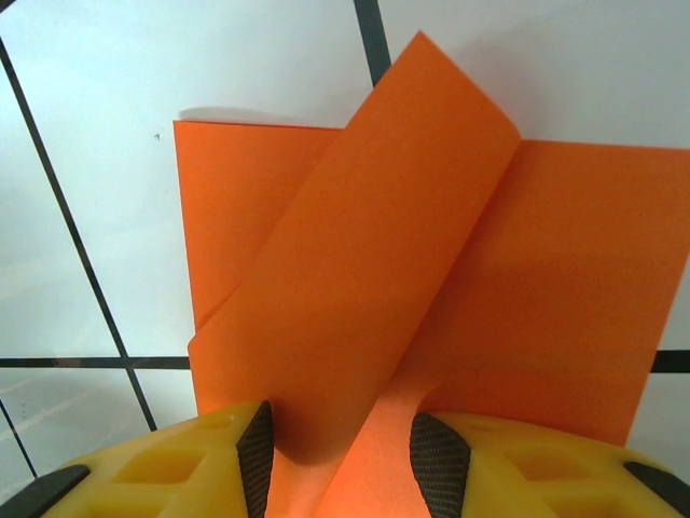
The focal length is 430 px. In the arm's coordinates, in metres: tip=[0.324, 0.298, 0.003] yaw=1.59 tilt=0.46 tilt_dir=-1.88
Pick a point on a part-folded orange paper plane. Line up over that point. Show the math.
Part-folded orange paper plane: at (405, 261)
Where the gripper would land: (354, 420)
Offset right in the image ≈ 0.012 m
Offset up in the image ≈ 0.040 m
Image right, in the arm's axes = (cos(yaw), sin(yaw)) = (cos(1.59), sin(1.59)) = (-0.019, 1.000)
Image up, in the arm's axes = (-sin(yaw), cos(yaw)) = (-1.000, -0.019)
Move = offset right × image right + offset up × image up = 0.012 × (-0.019, 1.000) + 0.040 × (-1.000, -0.019) = (-0.040, 0.011) m
Target = tip + move = (0.324, 0.298) + (-0.040, 0.011) = (0.284, 0.309) m
Distance to move = √((-0.040)² + 0.011²) = 0.041 m
Lined up before moving (within 0.02 m)? 0.041 ≥ 0.02, so no
